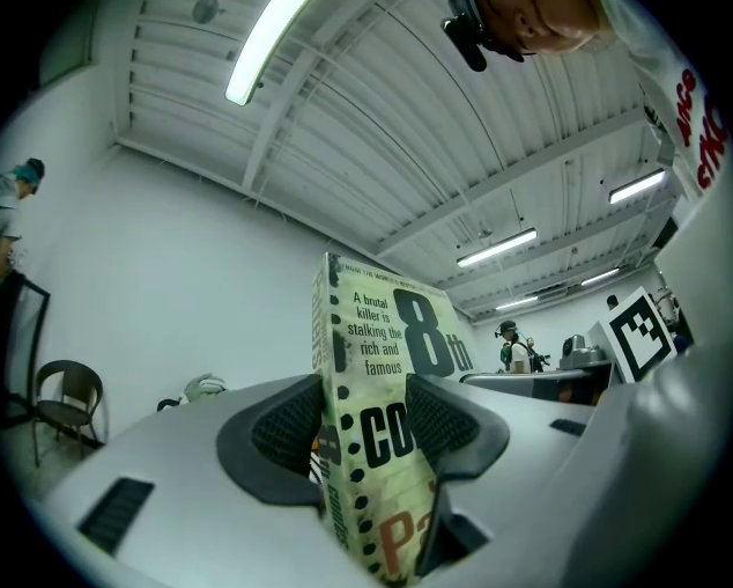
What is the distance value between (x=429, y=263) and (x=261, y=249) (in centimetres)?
272.8

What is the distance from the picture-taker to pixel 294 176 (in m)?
1.645

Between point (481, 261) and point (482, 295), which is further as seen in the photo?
point (482, 295)

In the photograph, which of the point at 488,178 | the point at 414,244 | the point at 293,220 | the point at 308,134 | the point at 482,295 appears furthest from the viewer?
the point at 482,295

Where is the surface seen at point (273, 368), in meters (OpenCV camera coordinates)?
(-0.868, 0.701, 1.465)

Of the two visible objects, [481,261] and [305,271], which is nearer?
[305,271]

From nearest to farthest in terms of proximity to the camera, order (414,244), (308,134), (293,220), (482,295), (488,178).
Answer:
(308,134) < (488,178) < (293,220) < (414,244) < (482,295)

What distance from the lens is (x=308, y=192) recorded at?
1.855 metres

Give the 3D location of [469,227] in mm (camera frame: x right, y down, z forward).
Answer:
(1503, -963, 2250)

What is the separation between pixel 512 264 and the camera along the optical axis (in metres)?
2.775

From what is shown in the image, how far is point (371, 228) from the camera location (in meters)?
2.410

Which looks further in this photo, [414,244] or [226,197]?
[414,244]

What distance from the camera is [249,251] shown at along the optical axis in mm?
1602

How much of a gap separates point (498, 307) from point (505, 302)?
0.800ft

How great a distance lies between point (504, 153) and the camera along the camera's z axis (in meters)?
1.220

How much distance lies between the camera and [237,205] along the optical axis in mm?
1603

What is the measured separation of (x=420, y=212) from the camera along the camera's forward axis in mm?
2096

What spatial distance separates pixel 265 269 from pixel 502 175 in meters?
2.721

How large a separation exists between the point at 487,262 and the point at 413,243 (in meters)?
1.674

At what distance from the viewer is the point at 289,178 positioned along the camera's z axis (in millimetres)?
1667

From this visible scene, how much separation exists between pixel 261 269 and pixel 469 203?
7.700ft

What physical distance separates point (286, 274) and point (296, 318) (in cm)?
49.8

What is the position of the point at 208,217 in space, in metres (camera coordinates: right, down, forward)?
(-1.626, -0.788, 1.359)
